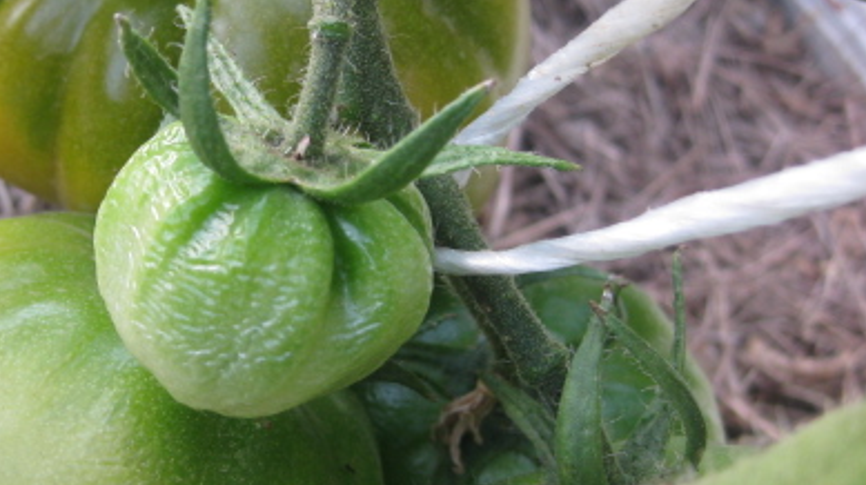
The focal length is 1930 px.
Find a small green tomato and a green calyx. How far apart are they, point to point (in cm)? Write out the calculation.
Small green tomato: at (257, 283), depth ≈ 19.3 cm
Green calyx: at (268, 132), depth ≈ 19.8 cm
Difference in the image plane ≈ 1.5 cm
Depth difference = 19.8 − 19.3 = 0.5 cm
Total distance = √(difference in the image plane² + depth difference²) = √(1.5² + 0.5²) = 1.6 cm
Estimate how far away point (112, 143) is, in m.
0.267
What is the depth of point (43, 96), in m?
0.273
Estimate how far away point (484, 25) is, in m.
0.274
